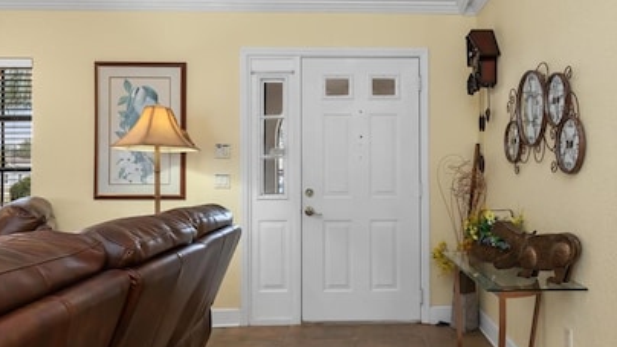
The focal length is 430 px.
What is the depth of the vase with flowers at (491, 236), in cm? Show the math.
Opposite edges: (464, 237), (524, 237)
Real span ~ 31.3 cm
Span in pixels = 524 - 464 = 60 px
Depth = focal length * real span / span in pixels = 430 * 31.3 / 60 = 224.3 cm
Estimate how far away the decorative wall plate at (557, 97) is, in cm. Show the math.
Opposite edges: (558, 71), (559, 125)
Real span ~ 25.3 cm
Span in pixels = sqrt((559 - 558)**2 + (125 - 71)**2) = 54 px
Depth = focal length * real span / span in pixels = 430 * 25.3 / 54 = 201.5 cm
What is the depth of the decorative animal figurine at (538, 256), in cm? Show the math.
Opposite edges: (495, 233), (582, 248)
Real span ~ 38.0 cm
Span in pixels = sqrt((582 - 495)**2 + (248 - 233)**2) = 88 px
Depth = focal length * real span / span in pixels = 430 * 38.0 / 88 = 185.7 cm
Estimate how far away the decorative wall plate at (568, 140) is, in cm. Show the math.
Opposite edges: (570, 114), (570, 174)
Real span ~ 26.9 cm
Span in pixels = 174 - 114 = 60 px
Depth = focal length * real span / span in pixels = 430 * 26.9 / 60 = 192.8 cm
